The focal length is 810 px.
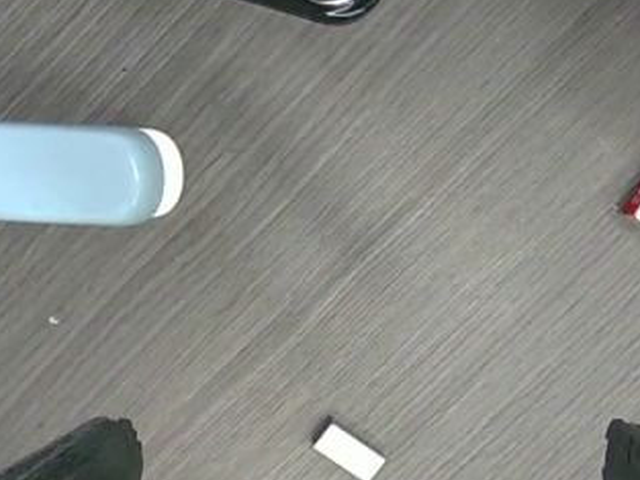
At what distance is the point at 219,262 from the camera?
11.51 inches

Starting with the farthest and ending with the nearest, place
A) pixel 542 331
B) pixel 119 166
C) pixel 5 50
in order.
pixel 542 331, pixel 5 50, pixel 119 166

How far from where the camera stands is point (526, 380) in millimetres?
304

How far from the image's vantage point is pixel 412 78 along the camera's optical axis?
0.949 ft

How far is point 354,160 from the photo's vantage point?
0.291 m

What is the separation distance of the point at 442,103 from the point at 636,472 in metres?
0.188

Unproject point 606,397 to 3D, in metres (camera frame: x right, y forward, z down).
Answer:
(0.114, 0.306, 0.062)

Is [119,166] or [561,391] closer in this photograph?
[119,166]

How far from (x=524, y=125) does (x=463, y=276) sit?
0.059 metres

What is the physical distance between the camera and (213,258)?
0.959 ft

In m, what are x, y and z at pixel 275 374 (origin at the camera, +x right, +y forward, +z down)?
(-0.017, 0.298, 0.050)

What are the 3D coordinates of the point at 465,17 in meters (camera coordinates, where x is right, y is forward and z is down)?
(0.051, 0.288, -0.077)

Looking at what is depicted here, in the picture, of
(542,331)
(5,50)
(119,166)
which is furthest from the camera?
(542,331)

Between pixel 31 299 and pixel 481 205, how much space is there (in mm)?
164

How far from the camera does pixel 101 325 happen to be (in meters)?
0.293

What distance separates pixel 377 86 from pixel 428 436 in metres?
0.132

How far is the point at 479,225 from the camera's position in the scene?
0.971 feet

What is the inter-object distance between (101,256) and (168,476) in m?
0.086

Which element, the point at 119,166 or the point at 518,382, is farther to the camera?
the point at 518,382

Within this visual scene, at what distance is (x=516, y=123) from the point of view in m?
0.293

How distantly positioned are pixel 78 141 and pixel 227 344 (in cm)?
9.6

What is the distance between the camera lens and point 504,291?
29.9 cm
